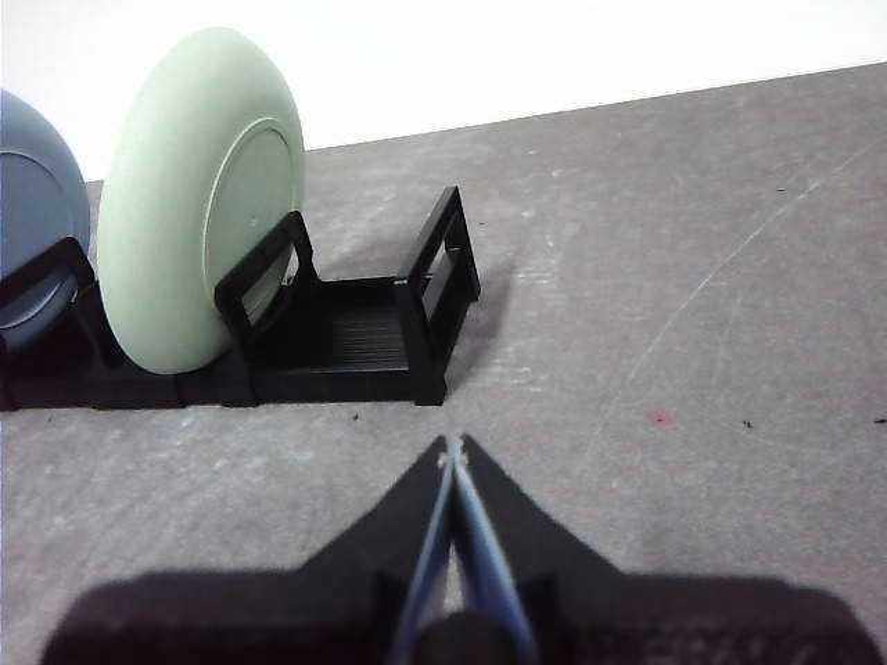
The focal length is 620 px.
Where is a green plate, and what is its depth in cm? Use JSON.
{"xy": [201, 194], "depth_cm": 30.1}
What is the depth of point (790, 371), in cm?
30.1
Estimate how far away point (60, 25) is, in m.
0.804
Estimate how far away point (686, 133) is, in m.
0.588
